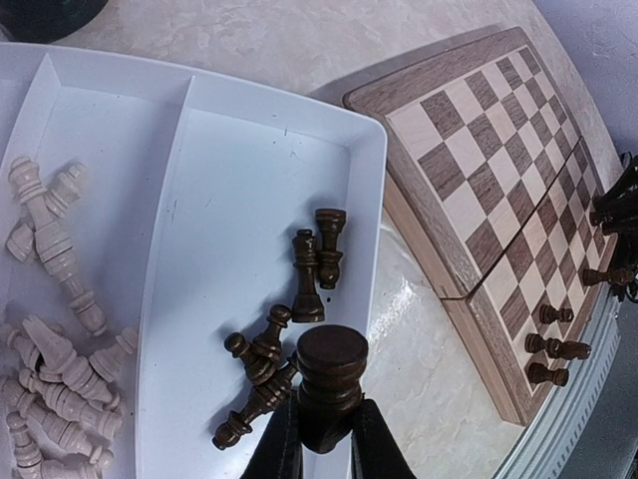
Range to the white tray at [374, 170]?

18.3cm

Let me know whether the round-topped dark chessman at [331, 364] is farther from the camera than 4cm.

Yes

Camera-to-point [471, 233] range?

21.5cm

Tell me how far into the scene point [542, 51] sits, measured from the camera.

36.1cm

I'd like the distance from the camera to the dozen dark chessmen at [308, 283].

18.2cm

